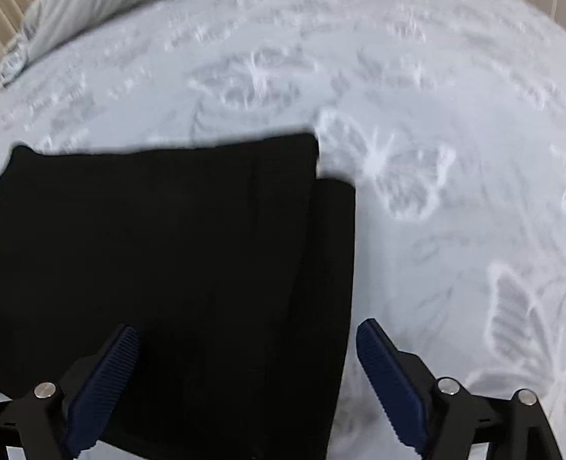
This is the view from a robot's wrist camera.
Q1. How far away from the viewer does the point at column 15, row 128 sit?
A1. 15.4 inches

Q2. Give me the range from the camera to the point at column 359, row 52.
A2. 12.0 inches

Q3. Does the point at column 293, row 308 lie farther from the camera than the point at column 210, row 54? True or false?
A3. false

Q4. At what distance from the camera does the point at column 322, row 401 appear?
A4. 4.6 inches

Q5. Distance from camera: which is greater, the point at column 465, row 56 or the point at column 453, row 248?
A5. the point at column 465, row 56

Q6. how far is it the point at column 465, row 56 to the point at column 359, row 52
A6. 5.4 inches

